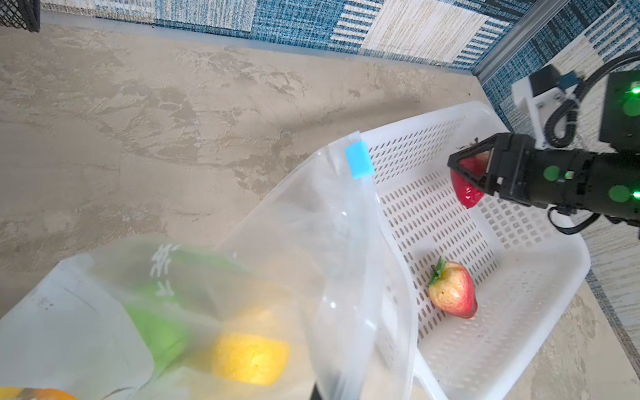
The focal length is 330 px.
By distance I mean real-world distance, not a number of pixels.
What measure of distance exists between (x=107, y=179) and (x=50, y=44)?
166mm

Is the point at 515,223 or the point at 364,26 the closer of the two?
the point at 515,223

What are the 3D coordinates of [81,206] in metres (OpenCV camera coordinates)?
(-0.220, 0.006, 0.316)

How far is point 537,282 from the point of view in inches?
16.62

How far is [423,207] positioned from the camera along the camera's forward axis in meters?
0.485

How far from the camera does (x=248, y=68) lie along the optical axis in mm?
472

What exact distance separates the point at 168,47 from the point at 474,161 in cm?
41.5

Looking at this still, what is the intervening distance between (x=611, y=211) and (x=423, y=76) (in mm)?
443

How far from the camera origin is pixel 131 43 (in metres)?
0.414

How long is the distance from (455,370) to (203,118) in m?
0.388

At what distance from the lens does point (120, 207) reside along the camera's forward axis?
0.328 meters

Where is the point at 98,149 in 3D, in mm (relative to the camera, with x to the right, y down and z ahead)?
(-223, -47, 344)

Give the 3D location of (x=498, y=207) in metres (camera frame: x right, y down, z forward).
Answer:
(0.287, 0.012, 0.511)

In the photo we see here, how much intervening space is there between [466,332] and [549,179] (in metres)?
0.191

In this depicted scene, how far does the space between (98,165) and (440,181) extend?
0.457 meters

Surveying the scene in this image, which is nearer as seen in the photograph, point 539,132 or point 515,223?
point 539,132

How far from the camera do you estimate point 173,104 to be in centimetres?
40.0

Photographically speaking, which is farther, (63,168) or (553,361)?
(553,361)

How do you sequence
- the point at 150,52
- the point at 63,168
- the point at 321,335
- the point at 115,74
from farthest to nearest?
1. the point at 150,52
2. the point at 115,74
3. the point at 63,168
4. the point at 321,335

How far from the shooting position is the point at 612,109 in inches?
11.06

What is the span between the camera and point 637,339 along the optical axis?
1.864 feet

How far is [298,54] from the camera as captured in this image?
544 mm

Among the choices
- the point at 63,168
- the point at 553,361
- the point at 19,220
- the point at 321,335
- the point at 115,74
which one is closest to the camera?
the point at 321,335
